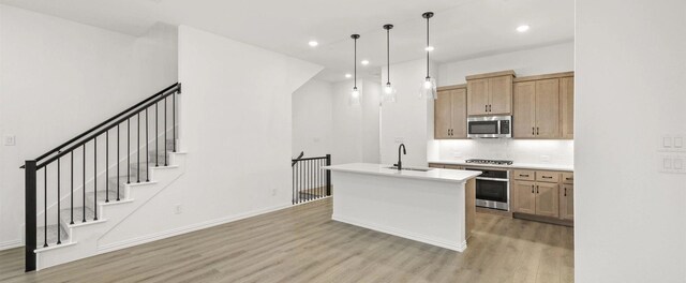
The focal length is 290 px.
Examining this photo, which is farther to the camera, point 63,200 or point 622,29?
point 63,200

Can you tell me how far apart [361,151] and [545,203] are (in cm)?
456

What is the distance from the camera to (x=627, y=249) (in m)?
1.89

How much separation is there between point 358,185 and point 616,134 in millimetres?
3040

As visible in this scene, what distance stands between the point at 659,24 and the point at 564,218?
11.4 feet

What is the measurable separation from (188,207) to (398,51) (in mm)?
4246

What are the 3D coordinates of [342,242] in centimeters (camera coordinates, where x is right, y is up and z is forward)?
(-1, -127, 369)

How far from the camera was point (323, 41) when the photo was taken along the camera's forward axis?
481 centimetres

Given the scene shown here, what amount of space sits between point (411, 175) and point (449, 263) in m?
1.03

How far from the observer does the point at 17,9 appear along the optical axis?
352 cm

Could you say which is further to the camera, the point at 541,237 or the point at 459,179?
the point at 541,237

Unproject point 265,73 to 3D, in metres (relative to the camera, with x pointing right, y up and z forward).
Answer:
(-1.38, 1.21, 5.21)

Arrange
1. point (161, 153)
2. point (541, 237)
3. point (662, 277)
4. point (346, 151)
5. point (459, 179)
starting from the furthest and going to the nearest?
point (346, 151) → point (161, 153) → point (541, 237) → point (459, 179) → point (662, 277)

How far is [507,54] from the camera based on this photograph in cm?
536

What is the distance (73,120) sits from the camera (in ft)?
12.9

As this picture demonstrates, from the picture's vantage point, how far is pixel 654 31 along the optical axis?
70.4 inches

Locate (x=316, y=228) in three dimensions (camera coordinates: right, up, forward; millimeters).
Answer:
(-381, -1267, 4262)

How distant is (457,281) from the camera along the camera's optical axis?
2.68 metres

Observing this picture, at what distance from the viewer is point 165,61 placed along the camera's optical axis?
4926mm

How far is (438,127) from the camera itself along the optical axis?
5906 millimetres

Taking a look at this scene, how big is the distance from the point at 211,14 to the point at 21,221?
341 cm

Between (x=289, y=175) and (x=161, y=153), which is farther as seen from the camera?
(x=289, y=175)

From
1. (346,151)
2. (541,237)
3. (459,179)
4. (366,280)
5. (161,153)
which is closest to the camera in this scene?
(366,280)
